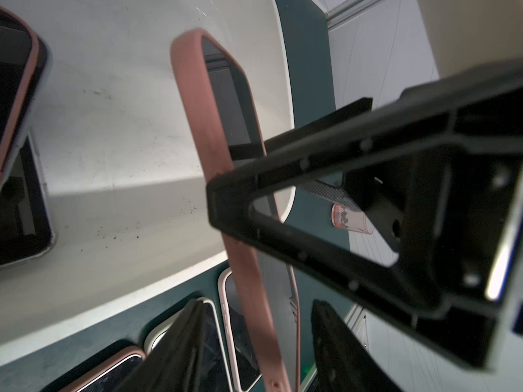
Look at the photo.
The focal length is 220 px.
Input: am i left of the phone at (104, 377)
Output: no
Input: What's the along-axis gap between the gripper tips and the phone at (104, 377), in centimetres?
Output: 2.7 centimetres
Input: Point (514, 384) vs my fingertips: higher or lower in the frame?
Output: lower
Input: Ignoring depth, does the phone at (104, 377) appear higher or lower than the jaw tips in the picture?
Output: lower
